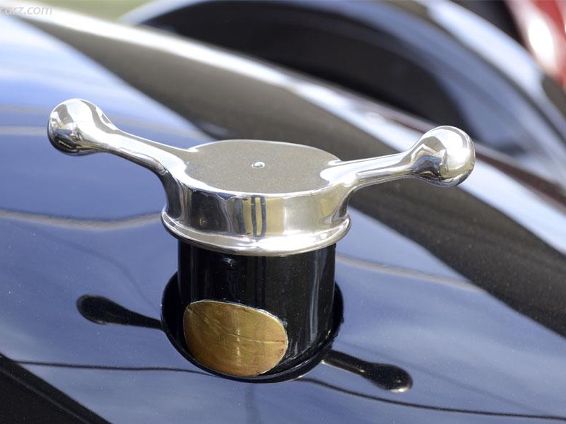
<question>Say how far the brass plate seen at (234, 337) is from the chrome fuel cap seen at (259, 182).
Options: 11 cm | 6 cm | 19 cm | 34 cm</question>
<answer>6 cm</answer>
<question>Give me the range from the camera to the chrome fuel cap seen at (259, 182).
Options: 49 cm | 96 cm</question>
<answer>49 cm</answer>
<question>depth of the brass plate seen at (234, 337)
Options: 50 cm | 120 cm | 77 cm</question>
<answer>50 cm</answer>
<question>How far back from the lens is pixel (95, 258)?
Options: 137 cm | 87 cm | 215 cm | 55 cm</question>
<answer>55 cm</answer>
